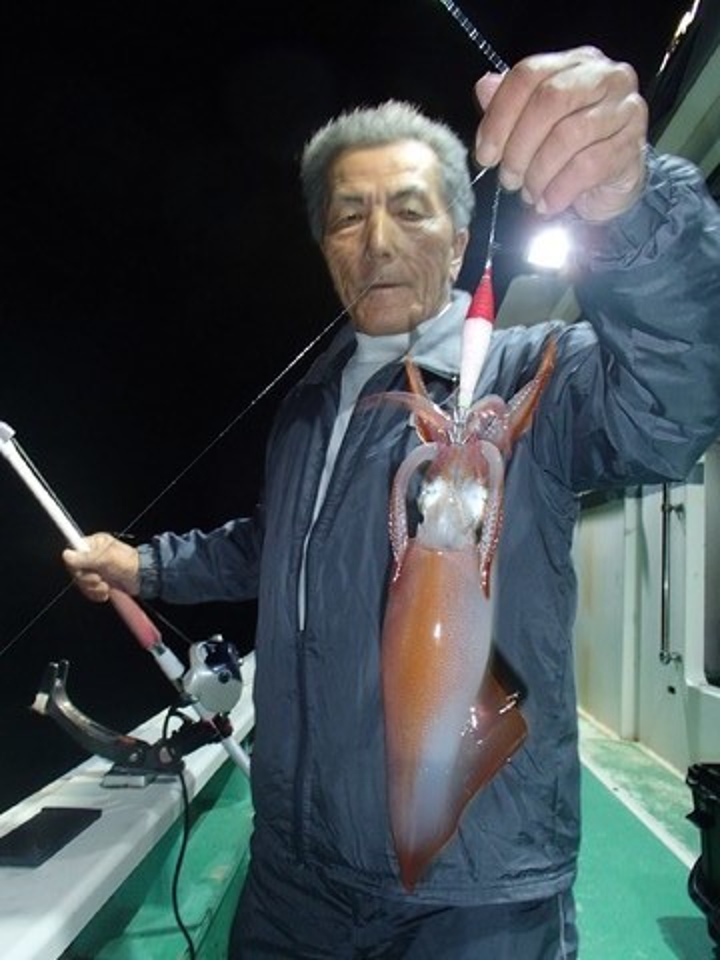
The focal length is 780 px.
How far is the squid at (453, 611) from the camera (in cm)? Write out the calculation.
Edges: (443, 409), (408, 885)
True span ~ 29.2 cm
Apparent span = sqrt((443 - 408)**2 + (885 - 409)**2) = 477 px
Depth = focal length * true span / apparent span = 780 * 29.2 / 477 = 47.7 cm
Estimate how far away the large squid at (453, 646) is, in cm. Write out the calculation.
Edges: (443, 409), (408, 885)
True span ~ 29.2 cm
Apparent span = sqrt((443 - 408)**2 + (885 - 409)**2) = 477 px
Depth = focal length * true span / apparent span = 780 * 29.2 / 477 = 47.7 cm
